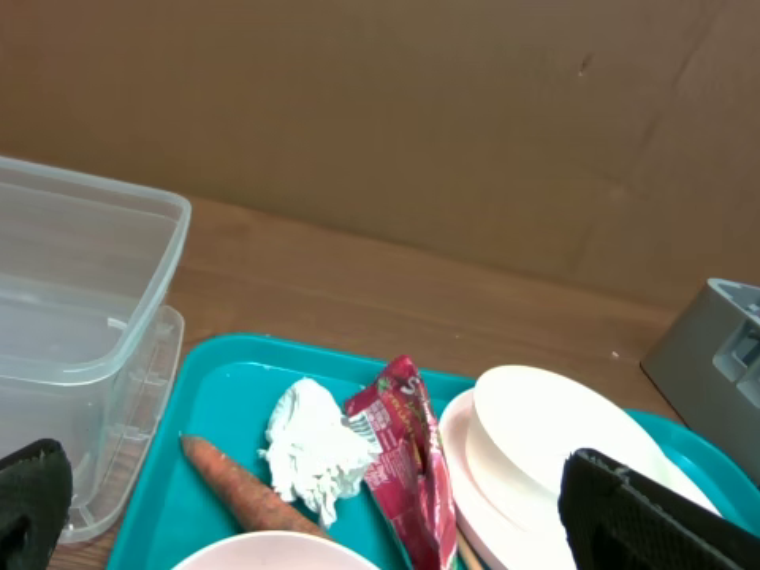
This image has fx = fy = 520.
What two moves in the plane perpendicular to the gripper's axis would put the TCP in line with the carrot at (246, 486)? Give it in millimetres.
36 mm left, 132 mm down

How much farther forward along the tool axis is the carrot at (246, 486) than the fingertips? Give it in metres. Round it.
About 0.12 m

